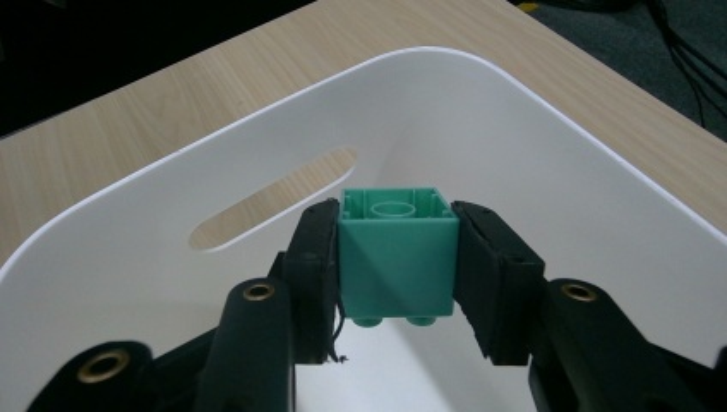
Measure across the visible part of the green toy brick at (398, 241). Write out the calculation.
True span ≈ 3.8 cm
Edge pixels: (397, 190), (400, 317)
Span in the image = √((400 − 397)² + (317 − 190)²) = 127 px
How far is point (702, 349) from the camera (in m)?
0.121
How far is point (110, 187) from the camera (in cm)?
11.6
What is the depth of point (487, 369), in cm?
21.6
